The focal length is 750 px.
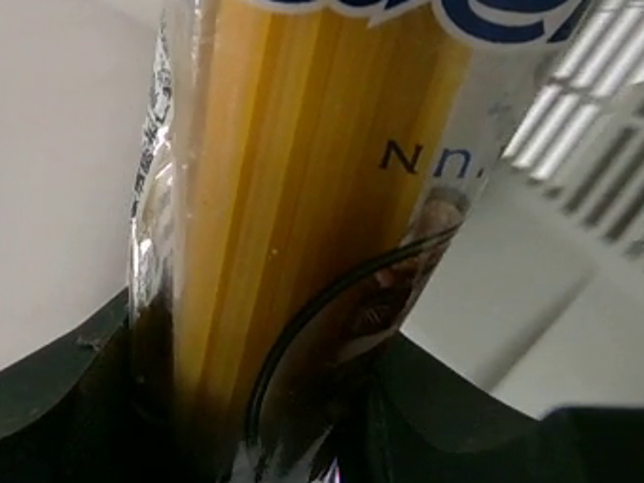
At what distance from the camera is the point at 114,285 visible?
1004mm

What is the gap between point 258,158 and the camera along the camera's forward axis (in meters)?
0.068

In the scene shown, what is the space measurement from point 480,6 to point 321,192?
0.022 meters

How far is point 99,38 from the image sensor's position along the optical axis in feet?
3.110

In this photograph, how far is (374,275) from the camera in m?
0.080

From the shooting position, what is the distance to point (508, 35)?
6.5 cm

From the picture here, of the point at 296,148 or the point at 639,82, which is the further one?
the point at 639,82

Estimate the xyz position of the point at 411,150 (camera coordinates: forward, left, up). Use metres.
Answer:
(0.070, -0.008, 0.009)

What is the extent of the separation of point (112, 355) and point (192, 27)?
51 millimetres

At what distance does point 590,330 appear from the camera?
237mm

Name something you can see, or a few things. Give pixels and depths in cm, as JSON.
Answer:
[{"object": "packet", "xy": [338, 118], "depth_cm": 6.6}]

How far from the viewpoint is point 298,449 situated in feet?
0.339

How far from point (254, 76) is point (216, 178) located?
0.012 m

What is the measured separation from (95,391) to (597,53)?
0.243 m

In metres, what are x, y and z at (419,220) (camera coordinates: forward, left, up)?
(0.077, -0.010, 0.002)

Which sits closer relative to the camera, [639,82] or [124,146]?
[639,82]

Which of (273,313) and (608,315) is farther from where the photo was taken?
(608,315)

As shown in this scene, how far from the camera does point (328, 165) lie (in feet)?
0.226
